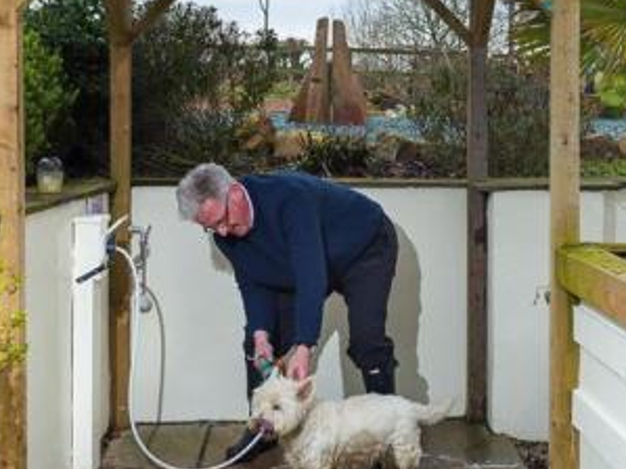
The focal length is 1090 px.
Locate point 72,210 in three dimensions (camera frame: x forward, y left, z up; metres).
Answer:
(4.58, 1.02, 0.10)

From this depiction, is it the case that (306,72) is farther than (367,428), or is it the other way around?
(306,72)

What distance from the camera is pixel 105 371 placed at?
5276 mm

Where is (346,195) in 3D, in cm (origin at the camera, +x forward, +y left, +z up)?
(472, -14, 17)

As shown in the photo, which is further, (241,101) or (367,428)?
(241,101)

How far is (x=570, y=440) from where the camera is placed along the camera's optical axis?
3.70 meters

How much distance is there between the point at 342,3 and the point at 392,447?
11645 mm

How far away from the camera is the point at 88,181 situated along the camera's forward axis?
5.26m

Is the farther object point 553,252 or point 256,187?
point 256,187

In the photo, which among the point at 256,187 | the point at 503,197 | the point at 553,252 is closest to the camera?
the point at 553,252

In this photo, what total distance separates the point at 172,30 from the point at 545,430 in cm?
306

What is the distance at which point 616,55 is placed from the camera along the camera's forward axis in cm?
561

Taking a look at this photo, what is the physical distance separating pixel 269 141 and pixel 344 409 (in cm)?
255

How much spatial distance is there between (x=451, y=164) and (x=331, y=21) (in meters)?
1.48

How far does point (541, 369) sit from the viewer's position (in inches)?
211

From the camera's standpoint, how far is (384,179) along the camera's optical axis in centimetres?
585

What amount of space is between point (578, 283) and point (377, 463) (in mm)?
1565

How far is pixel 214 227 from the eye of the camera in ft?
14.0

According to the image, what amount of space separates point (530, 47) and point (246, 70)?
5.64ft

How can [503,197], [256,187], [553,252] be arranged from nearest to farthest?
[553,252]
[256,187]
[503,197]

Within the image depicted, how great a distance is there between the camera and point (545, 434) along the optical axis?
5.35 metres

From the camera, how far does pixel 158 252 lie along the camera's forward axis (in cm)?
557

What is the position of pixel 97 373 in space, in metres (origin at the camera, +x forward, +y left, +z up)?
(4.86, 0.96, -0.62)
